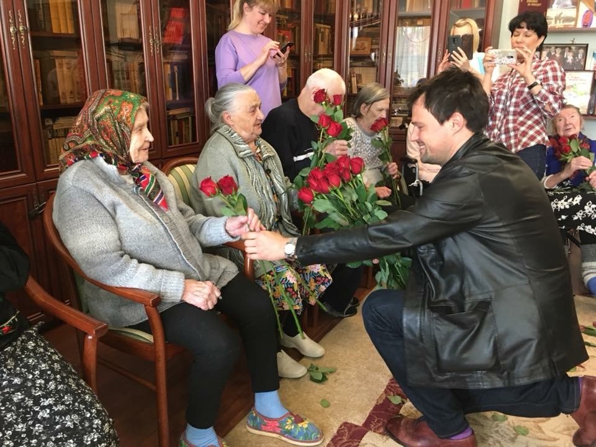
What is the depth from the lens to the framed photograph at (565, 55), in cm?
380.9
